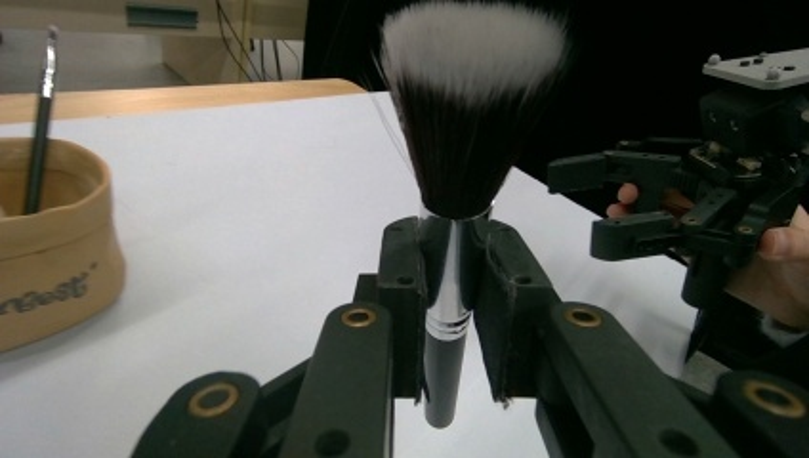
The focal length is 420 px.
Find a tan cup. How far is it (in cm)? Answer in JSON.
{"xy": [63, 268], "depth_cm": 18.9}
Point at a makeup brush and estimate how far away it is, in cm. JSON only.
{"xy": [474, 52], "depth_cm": 6.6}
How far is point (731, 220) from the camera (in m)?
0.23
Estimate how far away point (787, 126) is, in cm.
22.7
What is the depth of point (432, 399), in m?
0.13
